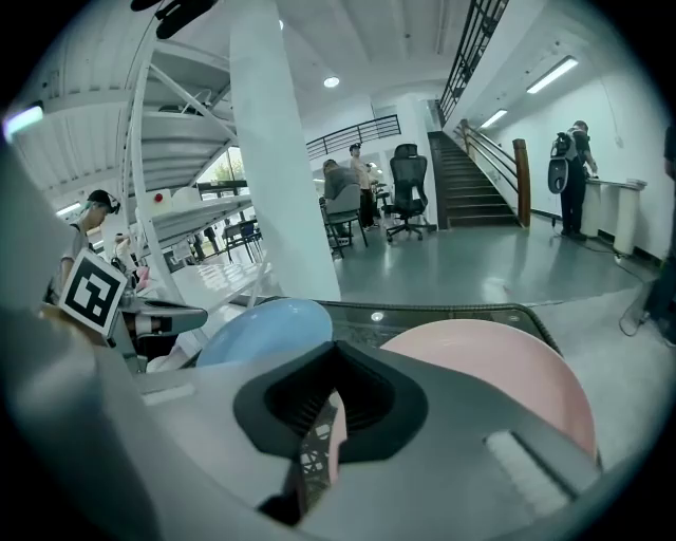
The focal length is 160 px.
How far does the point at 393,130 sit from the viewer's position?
461.4 cm

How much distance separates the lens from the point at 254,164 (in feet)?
1.867

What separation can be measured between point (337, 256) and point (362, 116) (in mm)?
6136

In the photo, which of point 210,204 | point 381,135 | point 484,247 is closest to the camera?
point 210,204

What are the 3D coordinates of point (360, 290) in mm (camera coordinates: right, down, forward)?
(153, 193, 1143)

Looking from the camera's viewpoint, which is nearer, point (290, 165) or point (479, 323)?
point (479, 323)

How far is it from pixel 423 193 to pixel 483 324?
202.7 centimetres

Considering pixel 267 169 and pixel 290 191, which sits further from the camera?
pixel 290 191

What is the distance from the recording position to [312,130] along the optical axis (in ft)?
17.384

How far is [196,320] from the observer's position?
183mm

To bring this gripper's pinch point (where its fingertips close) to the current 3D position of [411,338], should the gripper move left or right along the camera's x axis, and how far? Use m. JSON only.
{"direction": "right", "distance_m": 0.097}

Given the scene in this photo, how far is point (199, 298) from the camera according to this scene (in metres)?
0.637

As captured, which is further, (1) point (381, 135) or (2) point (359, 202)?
(1) point (381, 135)

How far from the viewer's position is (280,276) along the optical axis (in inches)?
29.93

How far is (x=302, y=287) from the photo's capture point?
0.763 m

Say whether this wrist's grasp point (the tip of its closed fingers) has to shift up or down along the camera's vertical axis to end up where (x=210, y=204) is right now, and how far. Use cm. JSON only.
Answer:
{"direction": "up", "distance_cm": 29.7}

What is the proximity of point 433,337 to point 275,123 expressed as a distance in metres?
0.878

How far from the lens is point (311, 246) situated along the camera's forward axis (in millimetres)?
770

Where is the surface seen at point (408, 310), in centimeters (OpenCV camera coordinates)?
(13.1, 8.9, 28.3)

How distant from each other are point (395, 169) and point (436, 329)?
1.896 m

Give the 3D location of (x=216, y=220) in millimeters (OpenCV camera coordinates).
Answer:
(-935, -327, 1005)

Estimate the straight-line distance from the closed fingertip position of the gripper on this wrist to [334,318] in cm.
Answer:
22.1

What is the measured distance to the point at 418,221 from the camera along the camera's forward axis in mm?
2522

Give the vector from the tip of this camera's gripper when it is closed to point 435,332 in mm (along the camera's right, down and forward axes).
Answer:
(132, 37, 74)

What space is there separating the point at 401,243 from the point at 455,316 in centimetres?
174.3

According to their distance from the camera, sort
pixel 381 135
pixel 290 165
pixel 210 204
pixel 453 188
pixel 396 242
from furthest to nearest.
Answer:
1. pixel 381 135
2. pixel 453 188
3. pixel 396 242
4. pixel 290 165
5. pixel 210 204

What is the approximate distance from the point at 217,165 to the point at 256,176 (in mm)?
6947
